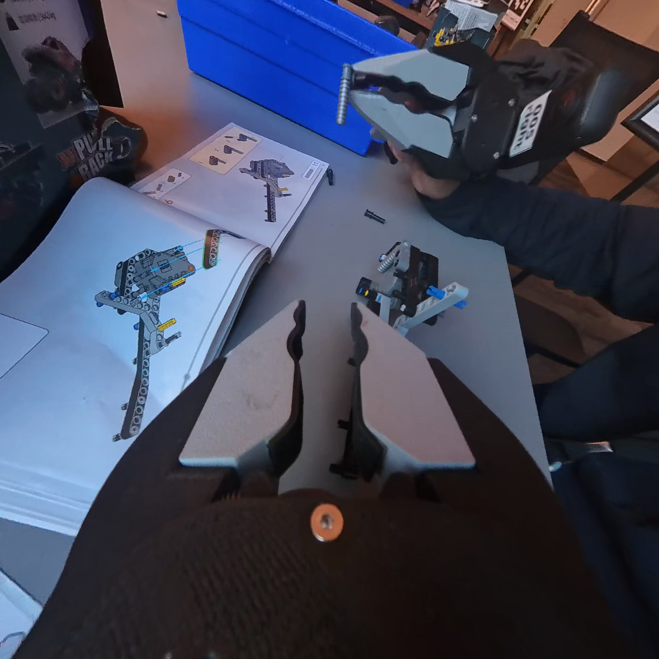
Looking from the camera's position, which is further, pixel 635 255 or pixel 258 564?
pixel 635 255

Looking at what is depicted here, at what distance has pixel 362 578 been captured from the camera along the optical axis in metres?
0.04

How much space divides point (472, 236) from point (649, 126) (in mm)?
735

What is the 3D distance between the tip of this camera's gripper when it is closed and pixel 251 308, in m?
0.07

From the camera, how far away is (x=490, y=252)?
0.35 m

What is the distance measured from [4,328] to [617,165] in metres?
6.04

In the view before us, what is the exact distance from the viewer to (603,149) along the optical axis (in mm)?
3933

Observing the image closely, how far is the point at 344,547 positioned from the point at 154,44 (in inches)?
23.92

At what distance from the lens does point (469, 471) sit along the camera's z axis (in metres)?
0.06

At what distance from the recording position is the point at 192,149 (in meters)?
0.28

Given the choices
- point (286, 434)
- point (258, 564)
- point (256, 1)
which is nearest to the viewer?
point (258, 564)

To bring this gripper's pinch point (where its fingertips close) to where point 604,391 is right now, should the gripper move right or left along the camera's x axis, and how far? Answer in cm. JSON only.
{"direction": "right", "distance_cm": 22.8}

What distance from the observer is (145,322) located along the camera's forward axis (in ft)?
0.52

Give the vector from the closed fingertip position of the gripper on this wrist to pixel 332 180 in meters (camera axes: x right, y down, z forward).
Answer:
(0.004, -0.161, 0.175)

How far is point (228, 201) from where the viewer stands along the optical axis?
25.1 cm

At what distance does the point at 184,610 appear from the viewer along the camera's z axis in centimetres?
4.0

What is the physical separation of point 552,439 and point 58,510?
0.33 meters

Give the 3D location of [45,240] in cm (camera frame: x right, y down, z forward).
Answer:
(-17.6, -5.5, 17.2)

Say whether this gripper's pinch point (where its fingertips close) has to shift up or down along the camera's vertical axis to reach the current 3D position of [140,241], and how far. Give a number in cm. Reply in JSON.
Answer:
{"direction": "up", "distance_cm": 4.0}

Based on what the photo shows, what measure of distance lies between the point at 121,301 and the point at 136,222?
55 mm

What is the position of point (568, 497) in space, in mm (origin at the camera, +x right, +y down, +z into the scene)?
(193, 136, 223)

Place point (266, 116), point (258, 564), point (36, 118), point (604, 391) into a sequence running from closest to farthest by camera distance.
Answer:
point (258, 564) < point (36, 118) < point (604, 391) < point (266, 116)

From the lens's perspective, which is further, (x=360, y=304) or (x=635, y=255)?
(x=635, y=255)

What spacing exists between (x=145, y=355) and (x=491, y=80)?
328 mm

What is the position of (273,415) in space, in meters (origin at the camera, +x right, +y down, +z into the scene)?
(-0.015, 0.023, 0.074)

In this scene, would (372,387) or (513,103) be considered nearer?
(372,387)

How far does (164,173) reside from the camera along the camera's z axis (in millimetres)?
247
